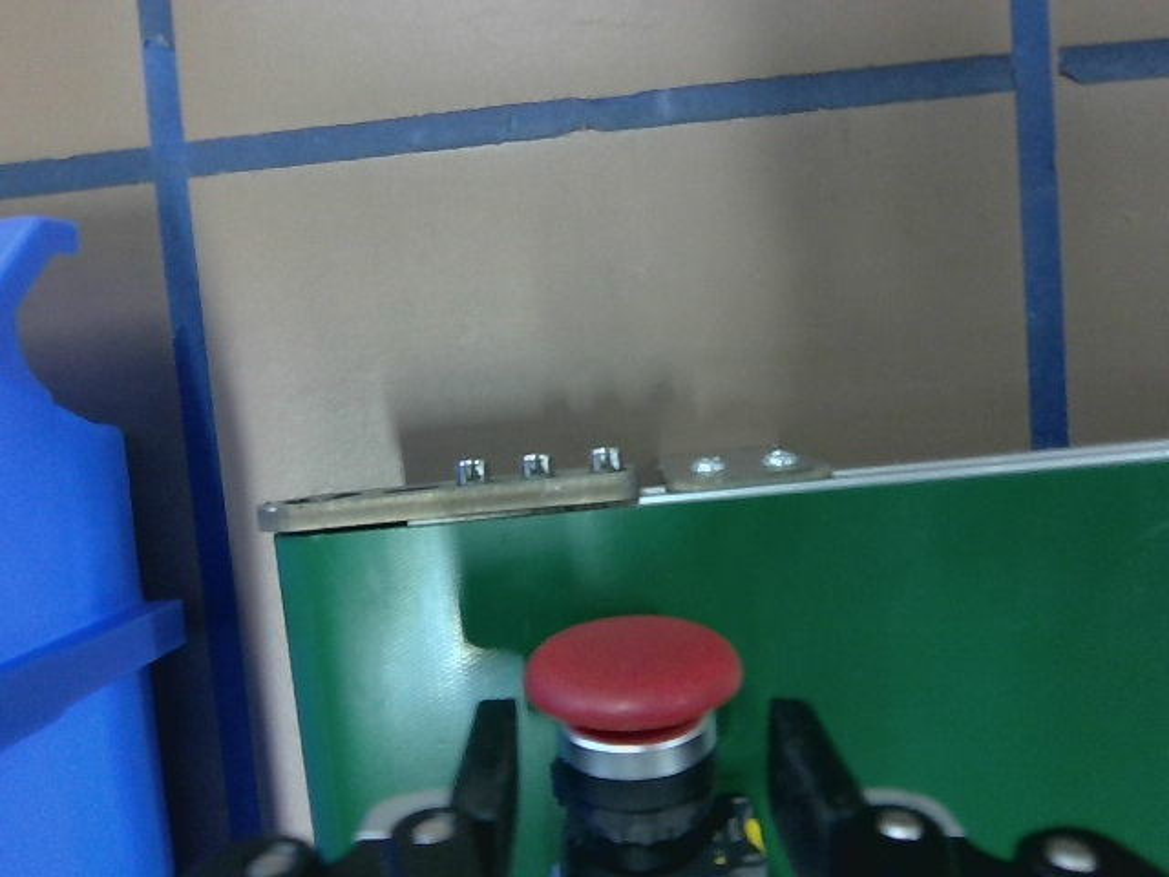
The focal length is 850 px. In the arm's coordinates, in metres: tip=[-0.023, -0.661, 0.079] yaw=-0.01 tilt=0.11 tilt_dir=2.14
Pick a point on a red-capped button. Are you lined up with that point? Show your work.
Red-capped button: at (627, 676)
Going straight down, the gripper lands at: (655, 745)
Gap right in the picture ≈ -0.004 m
Gap up in the picture ≈ 0.017 m
Picture right, in the arm's axes = (cos(yaw), sin(yaw)) = (cos(-0.01), sin(-0.01)) = (1.000, -0.010)
Picture up, in the arm's axes = (-sin(yaw), cos(yaw)) = (0.010, 1.000)
Move = gap right × picture right + gap up × picture up = -0.004 × (1.000, -0.010) + 0.017 × (0.010, 1.000) = (-0.004, 0.017) m
Goal = tip + move = (-0.023, -0.661) + (-0.004, 0.017) = (-0.027, -0.644) m
Length of the move = √((-0.004)² + 0.017²) = 0.017 m
Lined up (within 0.02 m)? 0.017 < 0.02, so yes
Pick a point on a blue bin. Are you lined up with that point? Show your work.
Blue bin: at (83, 812)
Going straight down, the gripper lands at: (655, 745)
Gap right in the picture ≈ -0.146 m
Gap up in the picture ≈ -0.034 m
Picture right, in the arm's axes = (cos(yaw), sin(yaw)) = (cos(-0.01), sin(-0.01)) = (1.000, -0.010)
Picture up, in the arm's axes = (-sin(yaw), cos(yaw)) = (0.010, 1.000)
Move = gap right × picture right + gap up × picture up = -0.146 × (1.000, -0.010) + (-0.034) × (0.010, 1.000) = (-0.146, -0.033) m
Goal = tip + move = (-0.023, -0.661) + (-0.146, -0.033) = (-0.169, -0.694) m
Length of the move = √((-0.146)² + (-0.033)²) = 0.150 m
Lined up (within 0.02 m)? 0.150 ≥ 0.02, so no
